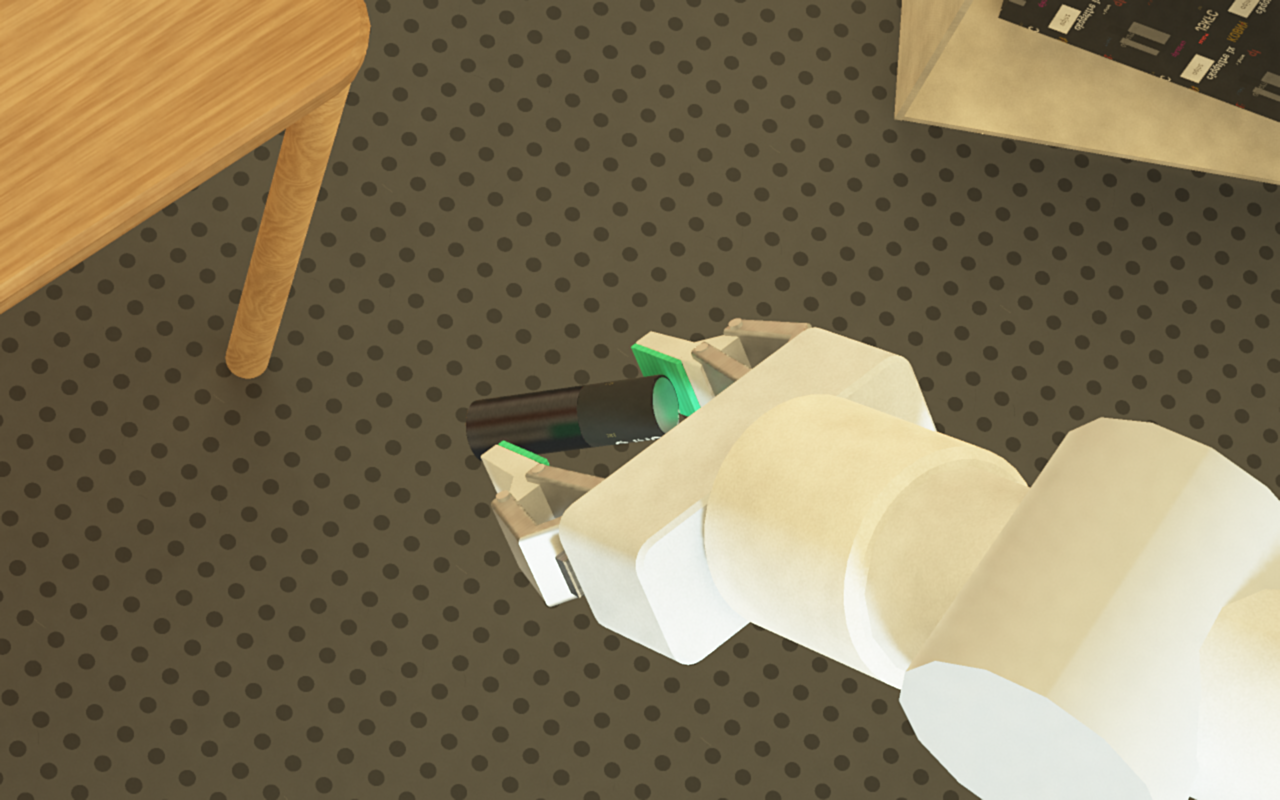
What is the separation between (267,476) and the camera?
2.50m

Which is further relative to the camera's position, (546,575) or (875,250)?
(875,250)

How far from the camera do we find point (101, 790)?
2397 millimetres

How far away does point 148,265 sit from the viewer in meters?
2.53

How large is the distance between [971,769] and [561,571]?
0.18m

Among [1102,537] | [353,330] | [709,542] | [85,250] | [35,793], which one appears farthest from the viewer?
[353,330]

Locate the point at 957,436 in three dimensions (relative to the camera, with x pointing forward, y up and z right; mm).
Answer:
(2605, -25, 213)

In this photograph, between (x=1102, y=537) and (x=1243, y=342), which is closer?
(x=1102, y=537)

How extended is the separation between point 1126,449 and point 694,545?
0.528 ft

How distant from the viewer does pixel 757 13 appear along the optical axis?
2.70 meters

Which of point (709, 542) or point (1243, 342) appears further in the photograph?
point (1243, 342)

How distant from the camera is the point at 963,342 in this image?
2.63 metres

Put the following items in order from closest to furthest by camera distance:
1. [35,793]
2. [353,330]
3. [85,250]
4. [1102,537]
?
[1102,537], [85,250], [35,793], [353,330]

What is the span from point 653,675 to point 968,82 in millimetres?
500

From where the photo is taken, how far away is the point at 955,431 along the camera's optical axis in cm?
260.6

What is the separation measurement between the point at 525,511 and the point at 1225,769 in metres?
0.27

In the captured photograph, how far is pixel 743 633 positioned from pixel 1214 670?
4.872 feet

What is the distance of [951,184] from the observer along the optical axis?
8.781 feet

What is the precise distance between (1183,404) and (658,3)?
0.46m

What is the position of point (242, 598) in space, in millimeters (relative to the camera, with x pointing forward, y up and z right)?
(2462, -126, -253)

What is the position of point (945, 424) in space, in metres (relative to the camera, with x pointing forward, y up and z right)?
(2.607, -0.016, 0.206)

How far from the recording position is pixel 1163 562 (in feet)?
3.43

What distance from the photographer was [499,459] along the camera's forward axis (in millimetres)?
1260
